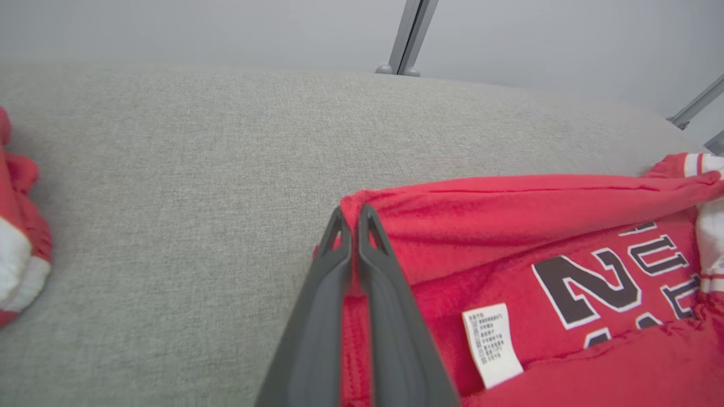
Between the spot at pixel column 623, row 171 and the spot at pixel column 153, row 229, the nearer to the camera turns out to be the spot at pixel column 153, row 229.
In the real scene, the spot at pixel column 502, row 362 and the spot at pixel column 244, row 99 are separated by 27 cm, point to point.
Weighing the spot at pixel column 502, row 362 against the spot at pixel column 650, row 331 for camera distance, the nearer is the spot at pixel column 502, row 362.
